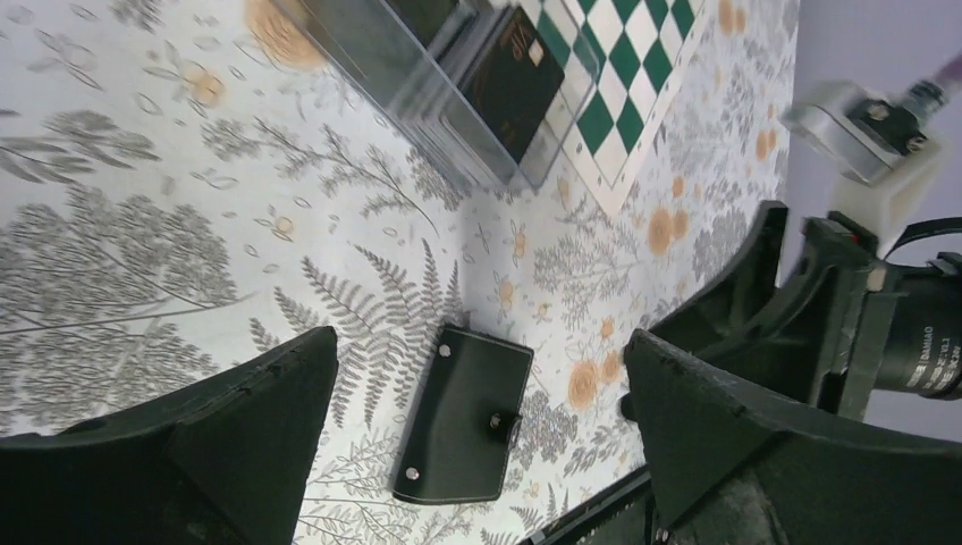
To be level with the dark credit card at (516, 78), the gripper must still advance 0.174 metres.
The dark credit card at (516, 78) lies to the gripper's right.
